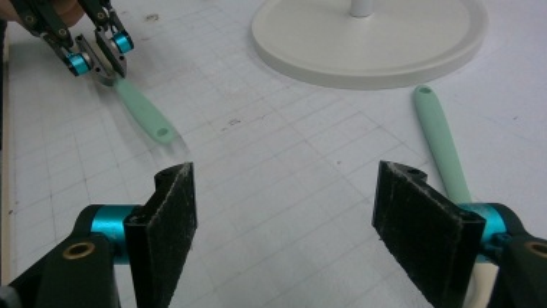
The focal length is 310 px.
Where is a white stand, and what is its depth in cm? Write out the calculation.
Location: (393, 46)
Edge pixels: (255, 44), (480, 44)
Span in the image = 480 − 255 = 225 px
Actual span ≈ 17.6 cm
Distance from the camera = focal length × actual span ÷ span in the image = 310 × 17.6 ÷ 225 = 24.2 cm
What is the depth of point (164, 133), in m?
0.225
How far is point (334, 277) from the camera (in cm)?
14.8
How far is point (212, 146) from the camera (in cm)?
21.8
